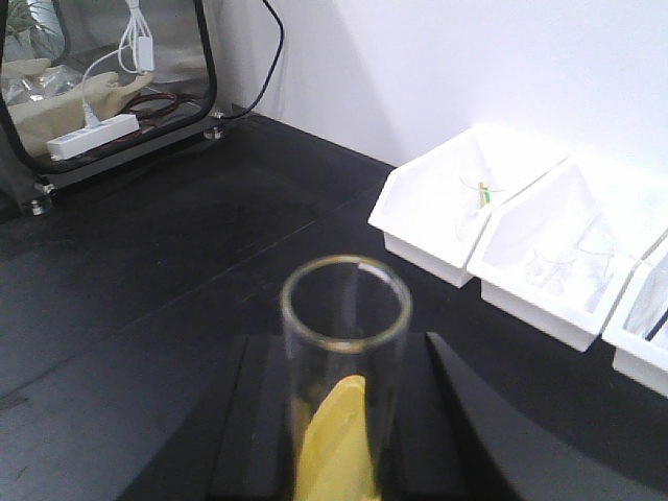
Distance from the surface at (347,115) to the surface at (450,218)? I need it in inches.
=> 13.0in
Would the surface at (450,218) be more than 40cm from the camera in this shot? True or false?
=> true
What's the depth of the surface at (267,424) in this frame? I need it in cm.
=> 8.8cm
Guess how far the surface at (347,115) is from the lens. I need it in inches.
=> 39.5in
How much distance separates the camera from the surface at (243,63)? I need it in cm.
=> 117.2cm
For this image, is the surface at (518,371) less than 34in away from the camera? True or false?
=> true
